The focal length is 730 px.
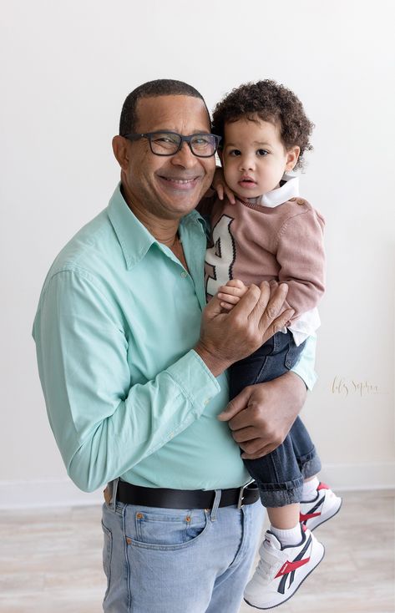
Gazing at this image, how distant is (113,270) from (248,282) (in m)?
0.37

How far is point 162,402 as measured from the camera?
1308mm

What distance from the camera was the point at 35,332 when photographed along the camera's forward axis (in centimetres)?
140

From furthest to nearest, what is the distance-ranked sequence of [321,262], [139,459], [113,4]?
[113,4], [321,262], [139,459]

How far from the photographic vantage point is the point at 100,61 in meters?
3.15

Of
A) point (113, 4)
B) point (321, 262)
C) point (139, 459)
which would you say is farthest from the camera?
point (113, 4)

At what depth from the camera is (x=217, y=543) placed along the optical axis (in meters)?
1.48

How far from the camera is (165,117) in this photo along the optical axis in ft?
4.55

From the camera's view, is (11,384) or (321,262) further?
(11,384)

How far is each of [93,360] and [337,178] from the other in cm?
237

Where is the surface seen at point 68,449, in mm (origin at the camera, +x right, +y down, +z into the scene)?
(-226, 251, 1288)

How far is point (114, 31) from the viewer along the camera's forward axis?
10.3 feet

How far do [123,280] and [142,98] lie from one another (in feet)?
1.17

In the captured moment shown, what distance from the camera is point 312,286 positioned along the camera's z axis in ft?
5.21

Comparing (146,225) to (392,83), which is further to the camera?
(392,83)

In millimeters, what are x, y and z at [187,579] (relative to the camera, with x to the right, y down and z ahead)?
(-20, 540, 1455)

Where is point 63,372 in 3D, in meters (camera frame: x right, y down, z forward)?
(-0.23, 0.11, 1.26)

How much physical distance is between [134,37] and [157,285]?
2054mm

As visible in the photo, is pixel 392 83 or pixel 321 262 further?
pixel 392 83

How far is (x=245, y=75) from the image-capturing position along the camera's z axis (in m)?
3.23

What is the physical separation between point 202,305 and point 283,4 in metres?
2.16

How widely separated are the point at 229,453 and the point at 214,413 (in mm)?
88

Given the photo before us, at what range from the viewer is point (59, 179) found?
3.22 metres
